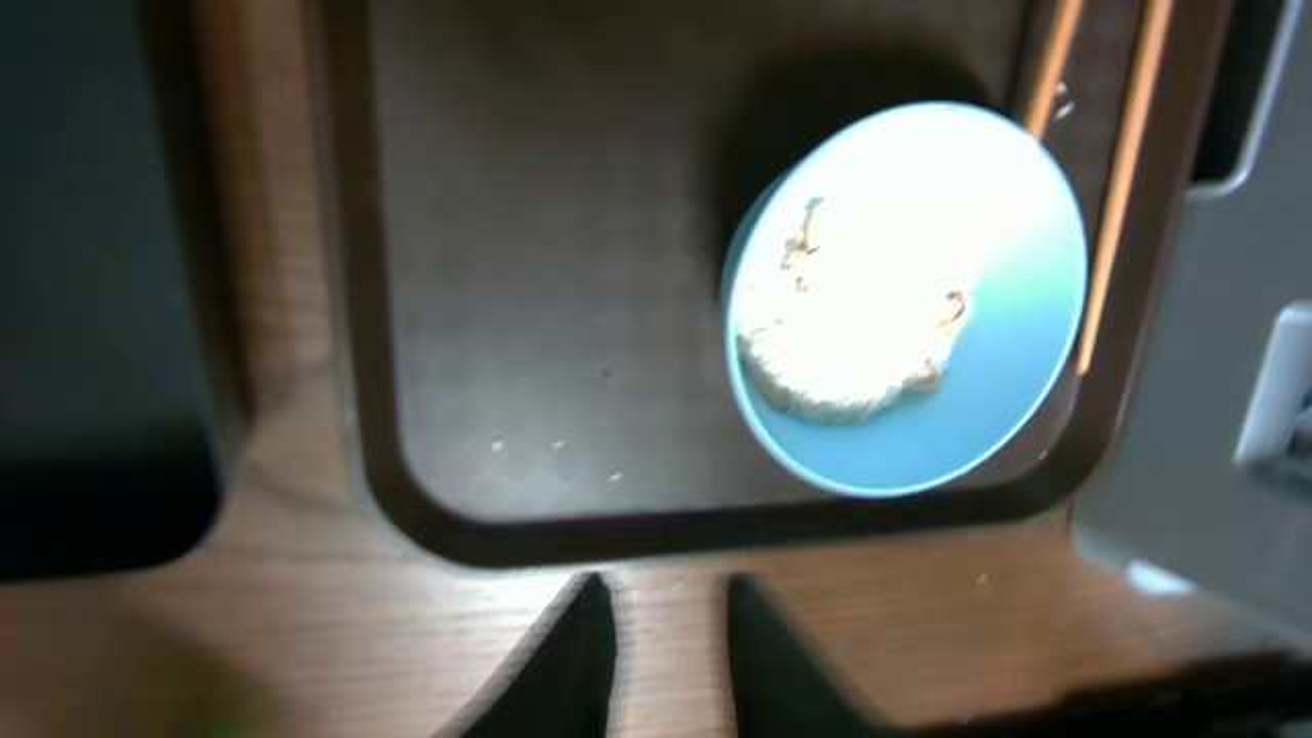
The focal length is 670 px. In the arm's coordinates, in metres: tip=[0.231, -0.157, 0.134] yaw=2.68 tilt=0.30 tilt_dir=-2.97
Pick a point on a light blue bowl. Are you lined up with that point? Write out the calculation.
Light blue bowl: at (935, 156)
Where the gripper would land: (558, 356)
Offset right in the picture ≈ 0.120 m
Offset up in the picture ≈ 0.067 m
Picture right, in the arm's axes = (cos(yaw), sin(yaw)) = (cos(2.68), sin(2.68)) = (-0.895, 0.445)
Picture up, in the arm's axes = (-sin(yaw), cos(yaw)) = (-0.445, -0.895)
Move = offset right × picture right + offset up × picture up = 0.120 × (-0.895, 0.445) + 0.067 × (-0.445, -0.895) = (-0.137, -0.007) m
Goal = tip + move = (0.231, -0.157) + (-0.137, -0.007) = (0.094, -0.164) m
Length of the move = √((-0.137)² + (-0.007)²) = 0.137 m
Lined up (within 0.02 m)? 0.137 ≥ 0.02, so no
